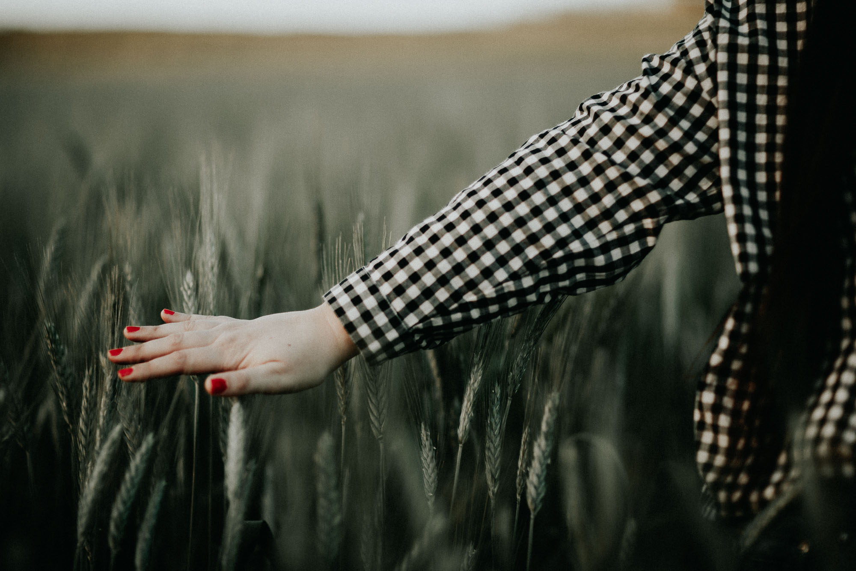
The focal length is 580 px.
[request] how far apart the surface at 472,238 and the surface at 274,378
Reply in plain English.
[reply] The distance is about 6.7 inches.
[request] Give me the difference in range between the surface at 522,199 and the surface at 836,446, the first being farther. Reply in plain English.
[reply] The gap is 3.4 inches.
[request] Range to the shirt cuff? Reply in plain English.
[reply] I'd estimate 16.5 inches.
